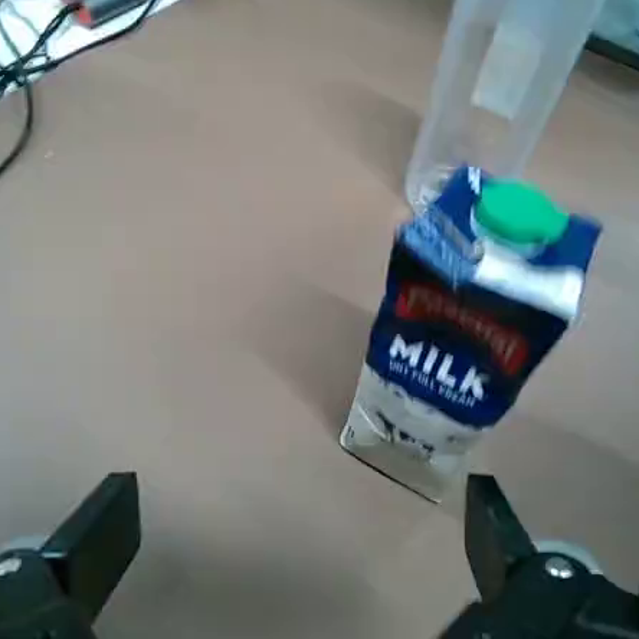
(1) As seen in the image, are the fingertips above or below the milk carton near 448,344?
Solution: Below.
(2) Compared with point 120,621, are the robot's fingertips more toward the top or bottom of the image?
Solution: Top.
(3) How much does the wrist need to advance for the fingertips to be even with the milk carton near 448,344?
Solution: Roughly 3.1 inches.
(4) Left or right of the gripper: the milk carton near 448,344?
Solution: Right.
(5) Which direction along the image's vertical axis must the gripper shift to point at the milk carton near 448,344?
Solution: Up.
